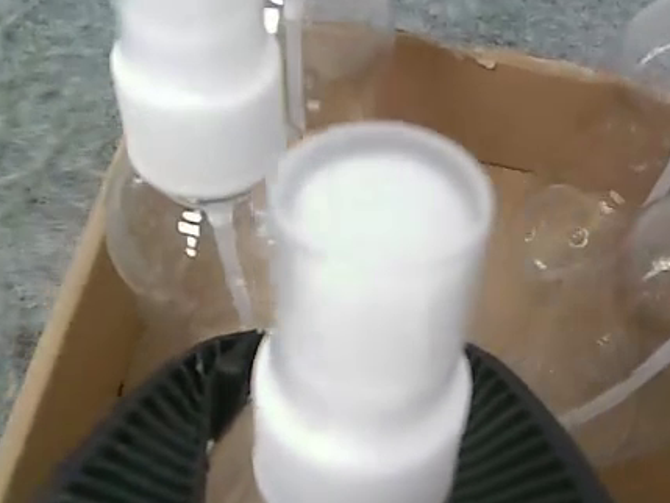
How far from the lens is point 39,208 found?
0.228 metres

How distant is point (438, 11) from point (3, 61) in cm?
16.4

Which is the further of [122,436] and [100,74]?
[100,74]

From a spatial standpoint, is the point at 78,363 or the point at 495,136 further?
the point at 495,136

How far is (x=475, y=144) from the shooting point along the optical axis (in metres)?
0.247

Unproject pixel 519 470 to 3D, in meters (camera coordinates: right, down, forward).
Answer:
(0.024, 0.028, 0.091)

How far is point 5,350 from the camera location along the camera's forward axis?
20.9cm

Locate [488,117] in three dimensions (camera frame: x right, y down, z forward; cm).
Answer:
(5.2, -4.6, 23.7)

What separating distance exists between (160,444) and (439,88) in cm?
17.0

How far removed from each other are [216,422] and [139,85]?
0.194 ft

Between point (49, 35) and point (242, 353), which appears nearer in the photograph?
point (242, 353)

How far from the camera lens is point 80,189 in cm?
23.3

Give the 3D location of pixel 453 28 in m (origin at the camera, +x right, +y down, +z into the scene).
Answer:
(0.048, -0.090, 0.279)

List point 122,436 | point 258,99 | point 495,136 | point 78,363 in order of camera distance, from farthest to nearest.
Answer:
point 495,136 > point 78,363 > point 258,99 > point 122,436

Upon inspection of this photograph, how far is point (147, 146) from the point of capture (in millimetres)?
132

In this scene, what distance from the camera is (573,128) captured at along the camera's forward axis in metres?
0.228

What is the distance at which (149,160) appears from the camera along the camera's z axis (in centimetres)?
13.5

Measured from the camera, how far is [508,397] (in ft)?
0.344

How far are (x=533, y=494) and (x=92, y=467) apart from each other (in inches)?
2.13

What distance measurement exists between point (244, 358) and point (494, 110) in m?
0.151

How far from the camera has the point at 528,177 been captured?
0.807 feet

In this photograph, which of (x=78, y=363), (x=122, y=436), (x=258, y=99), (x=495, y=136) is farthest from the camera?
(x=495, y=136)
